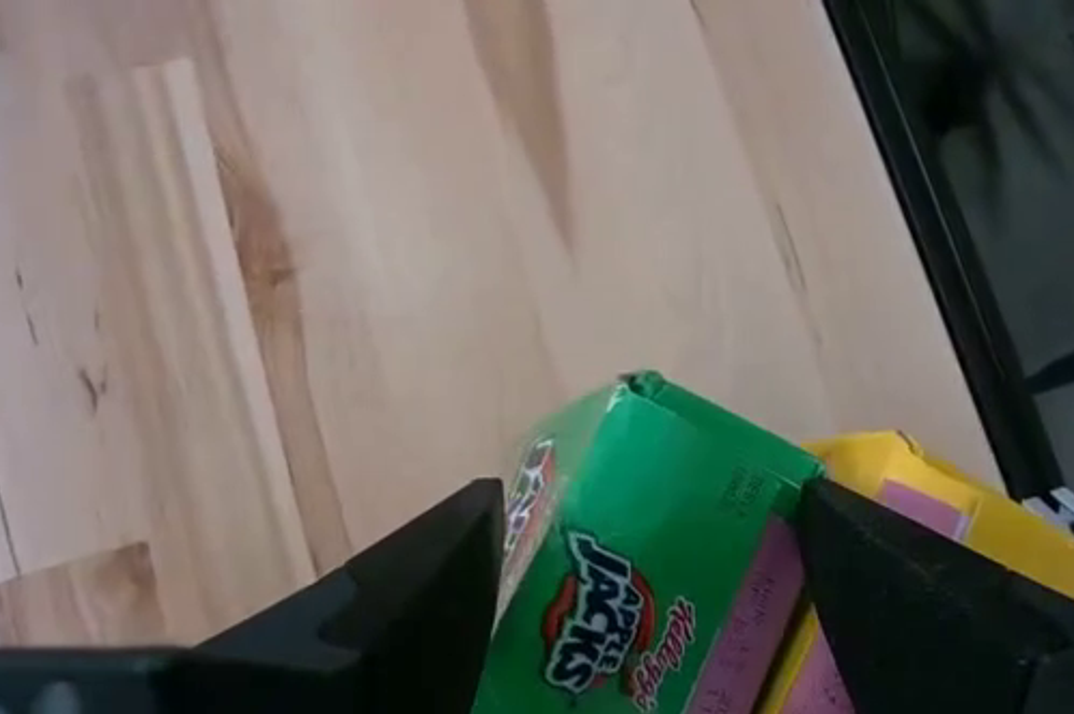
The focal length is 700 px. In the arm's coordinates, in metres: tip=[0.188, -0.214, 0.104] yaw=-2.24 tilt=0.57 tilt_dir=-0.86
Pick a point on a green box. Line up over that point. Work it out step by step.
Green box: pixel (638, 581)
Going straight down, the gripper lands at: (662, 514)
Offset right in the image ≈ -0.003 m
Offset up in the image ≈ -0.010 m
Image right, in the arm's axes = (cos(yaw), sin(yaw)) = (cos(-2.24), sin(-2.24)) = (-0.620, -0.784)
Image up, in the arm's axes = (-sin(yaw), cos(yaw)) = (0.784, -0.620)
Move = offset right × image right + offset up × image up = -0.003 × (-0.620, -0.784) + (-0.010) × (0.784, -0.620) = (-0.006, 0.009) m
Target = tip + move = (0.188, -0.214) + (-0.006, 0.009) = (0.182, -0.205) m
Length of the move = √((-0.006)² + 0.009²) = 0.011 m
Already lined up (within 0.02 m)? 0.011 < 0.02, so yes
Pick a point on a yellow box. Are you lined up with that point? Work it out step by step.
Yellow box: pixel (917, 482)
Going straight down, the gripper lands at: (662, 514)
Offset right in the image ≈ 0.043 m
Offset up in the image ≈ 0.005 m
Image right, in the arm's axes = (cos(yaw), sin(yaw)) = (cos(-2.24), sin(-2.24)) = (-0.620, -0.784)
Image up, in the arm's axes = (-sin(yaw), cos(yaw)) = (0.784, -0.620)
Move = offset right × image right + offset up × image up = 0.043 × (-0.620, -0.784) + 0.005 × (0.784, -0.620) = (-0.023, -0.037) m
Target = tip + move = (0.188, -0.214) + (-0.023, -0.037) = (0.165, -0.251) m
Length of the move = √((-0.023)² + (-0.037)²) = 0.044 m
Lined up (within 0.02 m)? 0.044 ≥ 0.02, so no
